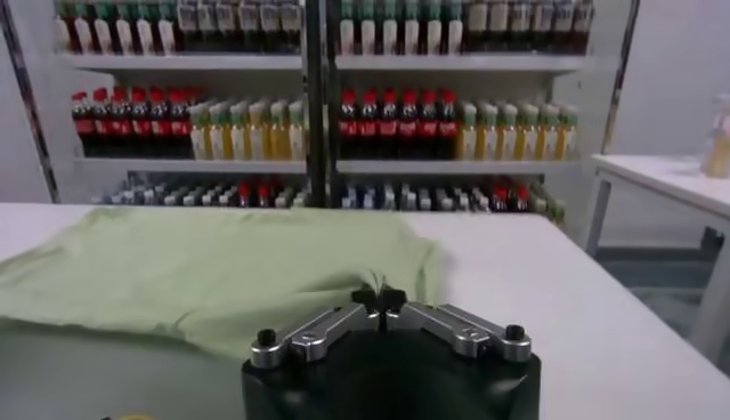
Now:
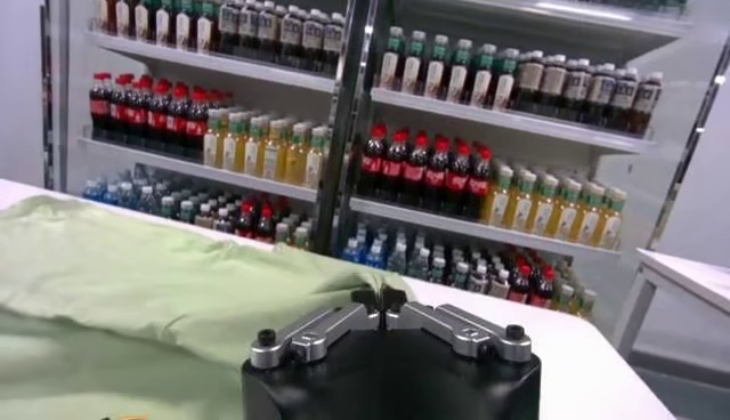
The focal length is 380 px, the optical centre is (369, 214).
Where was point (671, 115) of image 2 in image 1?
[604, 30]
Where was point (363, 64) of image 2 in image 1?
[323, 36]
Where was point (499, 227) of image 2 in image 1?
[472, 161]
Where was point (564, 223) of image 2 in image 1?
[528, 145]
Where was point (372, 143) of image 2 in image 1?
[345, 108]
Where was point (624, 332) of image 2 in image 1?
[590, 231]
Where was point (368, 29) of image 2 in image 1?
[322, 1]
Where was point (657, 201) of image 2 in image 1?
[604, 109]
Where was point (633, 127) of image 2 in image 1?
[575, 46]
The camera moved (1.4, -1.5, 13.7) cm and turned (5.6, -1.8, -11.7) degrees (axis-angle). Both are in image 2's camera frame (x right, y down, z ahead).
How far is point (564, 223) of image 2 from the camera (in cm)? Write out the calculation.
Match in image 1: (528, 145)
Lens distortion: small
Corrected for the turn = (528, 145) rotated by (-5.6, 1.8, 11.7) degrees = (548, 217)
Shift in x = 548 - 564 = -16 px
Pixels from centre = 548 - 369 = 179 px
Depth = (focal length · move right - pixels from centre · move ahead) / shift = (380 · 1.4 - 179 · 13.7) / (-16) = (532 - 2452.3) / (-16) = -1920.3 / (-16) = 120.0 cm
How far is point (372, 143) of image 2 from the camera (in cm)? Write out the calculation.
Match in image 1: (345, 108)
Lens distortion: small
Corrected for the turn = (345, 108) rotated by (-5.6, 1.8, 11.7) degrees = (375, 146)
Shift in x = 375 - 372 = 3 px, too small to triangulate
Estimated depth ≈ 122.4 cm
